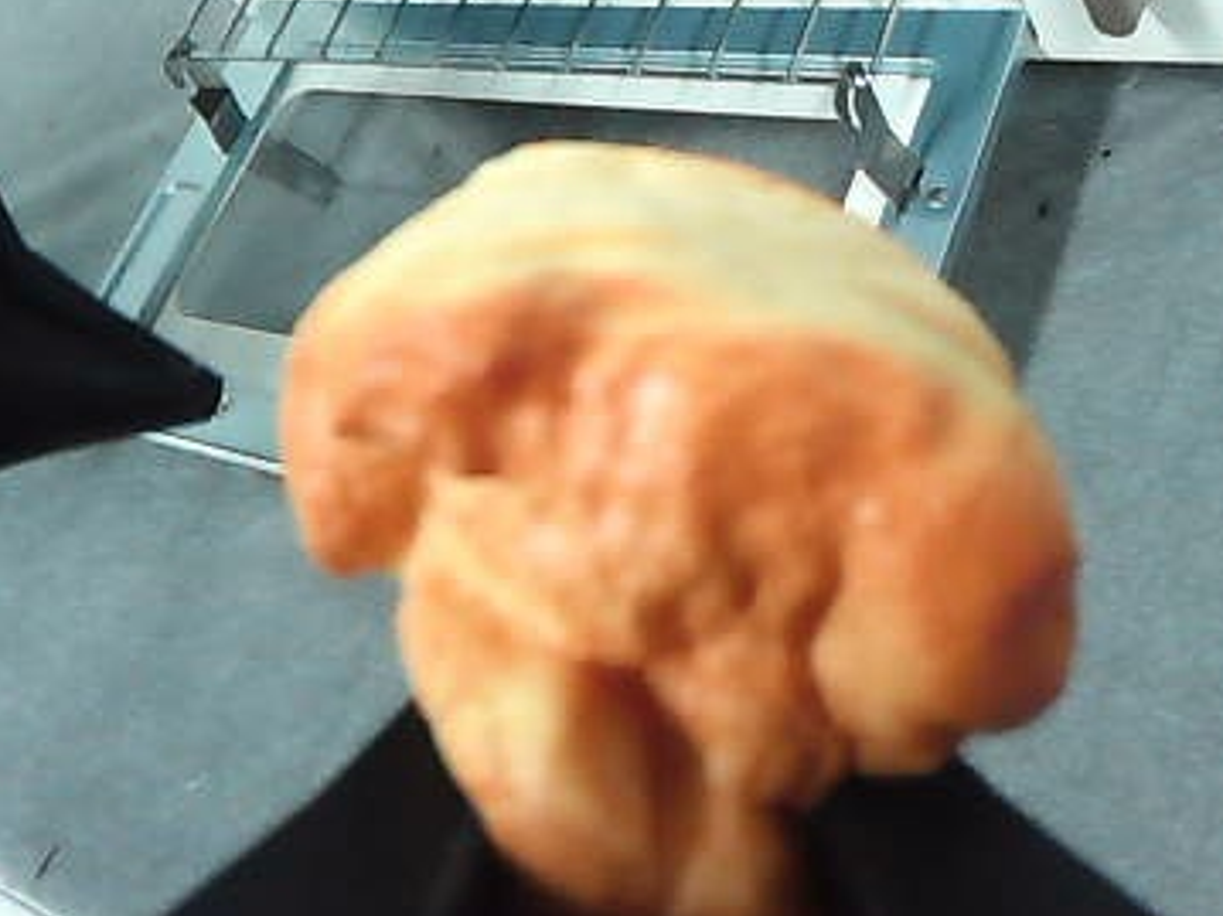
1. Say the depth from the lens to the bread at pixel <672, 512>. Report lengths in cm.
about 7.8 cm
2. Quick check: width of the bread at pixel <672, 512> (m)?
about 0.043 m
